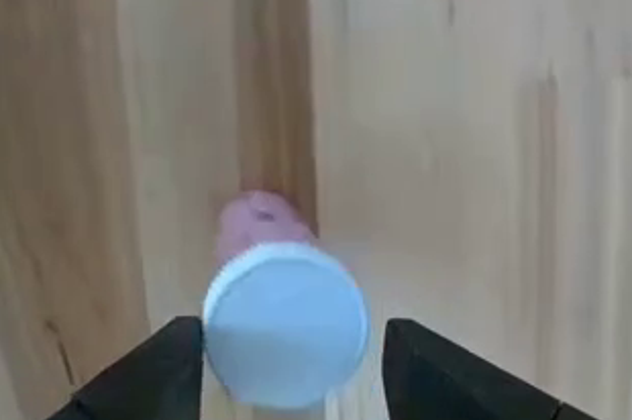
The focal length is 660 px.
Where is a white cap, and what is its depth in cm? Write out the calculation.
Pixel: (284, 327)
Edge pixels: (202, 326), (370, 326)
Size in the image = 370 - 202 = 168 px
Real size ≈ 2.6 cm
Distance = focal length * real size / size in the image = 660 * 2.6 / 168 = 10.2 cm
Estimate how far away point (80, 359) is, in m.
0.170
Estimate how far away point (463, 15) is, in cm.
14.8
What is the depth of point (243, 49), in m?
0.151
